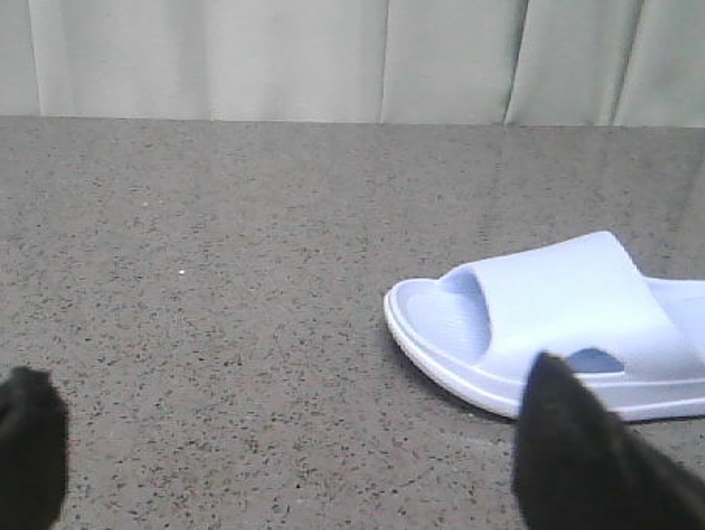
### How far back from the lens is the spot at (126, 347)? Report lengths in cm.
40.4

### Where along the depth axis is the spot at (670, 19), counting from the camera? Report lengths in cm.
69.1

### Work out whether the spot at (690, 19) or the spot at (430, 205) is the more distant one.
spot at (690, 19)

